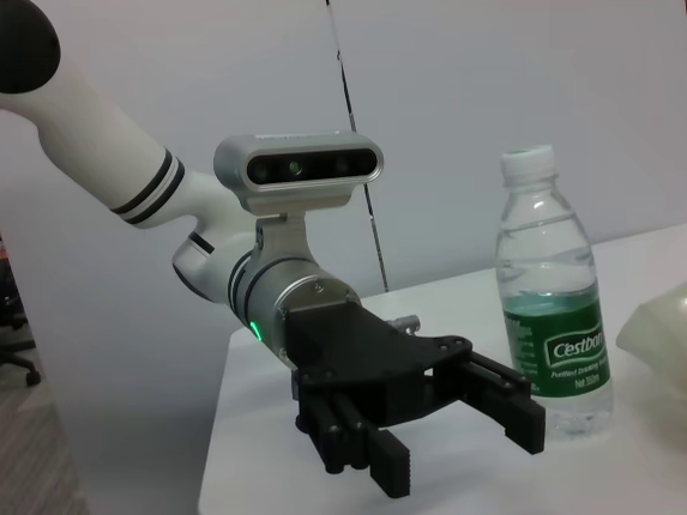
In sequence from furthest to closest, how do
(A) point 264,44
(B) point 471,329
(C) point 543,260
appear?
(A) point 264,44, (B) point 471,329, (C) point 543,260

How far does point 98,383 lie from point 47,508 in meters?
1.180

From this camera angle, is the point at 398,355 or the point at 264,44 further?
the point at 264,44

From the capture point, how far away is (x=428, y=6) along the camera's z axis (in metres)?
0.807

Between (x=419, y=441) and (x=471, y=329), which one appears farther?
(x=471, y=329)

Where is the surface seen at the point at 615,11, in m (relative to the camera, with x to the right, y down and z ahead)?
(0.309, -0.280, 0.819)

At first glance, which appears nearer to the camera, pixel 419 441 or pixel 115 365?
pixel 419 441

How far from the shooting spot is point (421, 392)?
0.334 meters

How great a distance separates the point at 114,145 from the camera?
0.505m

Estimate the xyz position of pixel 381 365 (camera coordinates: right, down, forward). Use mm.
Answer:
(18, 50, 334)

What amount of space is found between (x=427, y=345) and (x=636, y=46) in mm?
627

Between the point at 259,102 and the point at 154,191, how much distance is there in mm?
317

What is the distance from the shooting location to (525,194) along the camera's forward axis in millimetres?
433

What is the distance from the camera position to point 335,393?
12.70 inches

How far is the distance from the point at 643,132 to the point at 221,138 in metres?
0.491

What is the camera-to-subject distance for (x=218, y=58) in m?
0.804

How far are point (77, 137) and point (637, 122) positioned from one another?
636 mm

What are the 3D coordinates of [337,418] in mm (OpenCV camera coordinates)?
(-3, 69, 312)

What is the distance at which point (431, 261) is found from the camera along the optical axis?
88.1 cm

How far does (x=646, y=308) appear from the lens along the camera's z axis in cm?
47.6

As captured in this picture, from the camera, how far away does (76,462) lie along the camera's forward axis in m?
0.879

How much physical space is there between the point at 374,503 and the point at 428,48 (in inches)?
21.78

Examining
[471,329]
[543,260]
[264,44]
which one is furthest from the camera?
[264,44]
